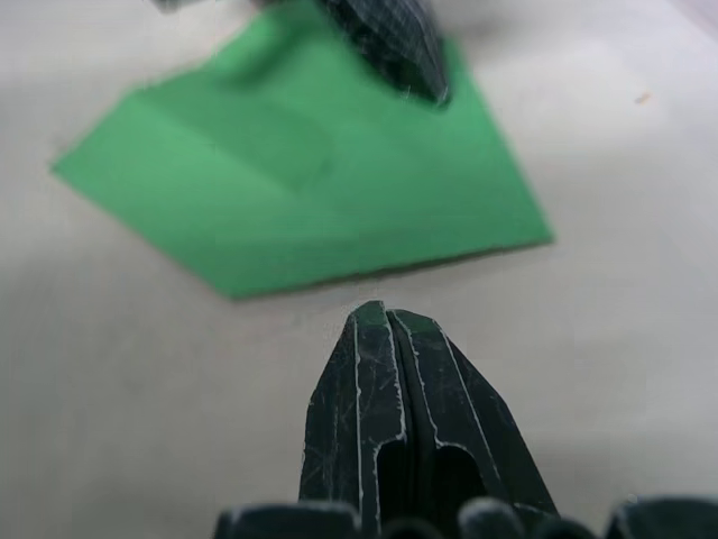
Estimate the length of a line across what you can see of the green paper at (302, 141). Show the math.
Physical span ~ 15.4 cm
Opposite edges: (69, 184), (485, 109)
Span in pixels = sqrt((485 - 69)**2 + (184 - 109)**2) = 423 px
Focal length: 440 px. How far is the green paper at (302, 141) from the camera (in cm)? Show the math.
Distance from the camera = focal length * physical span / span in pixels = 440 * 15.4 / 423 = 16.0 cm
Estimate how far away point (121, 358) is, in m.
0.121
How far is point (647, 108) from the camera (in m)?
0.177
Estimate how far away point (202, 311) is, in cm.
12.9
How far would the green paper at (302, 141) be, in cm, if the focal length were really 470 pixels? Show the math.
Distance from the camera = focal length * physical span / span in pixels = 470 * 15.4 / 423 = 17.1 cm
